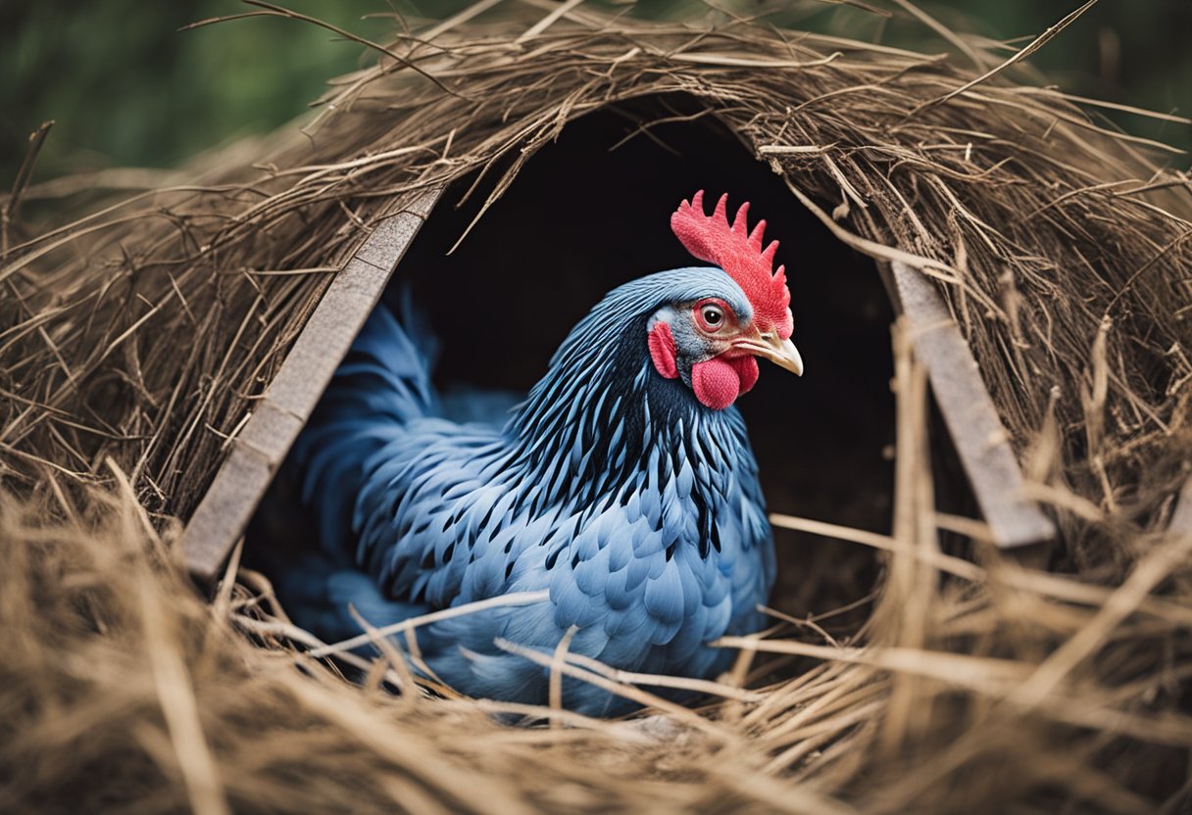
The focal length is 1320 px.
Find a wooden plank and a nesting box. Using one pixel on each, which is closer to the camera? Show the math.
Wooden plank: at (296, 390), depth ≈ 73.7 cm
Nesting box: at (613, 252), depth ≈ 102.2 cm
Compare the depths: 73.7 < 102.2
Answer: wooden plank
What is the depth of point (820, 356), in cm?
99.9
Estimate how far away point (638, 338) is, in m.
0.784
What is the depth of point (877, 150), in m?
0.780
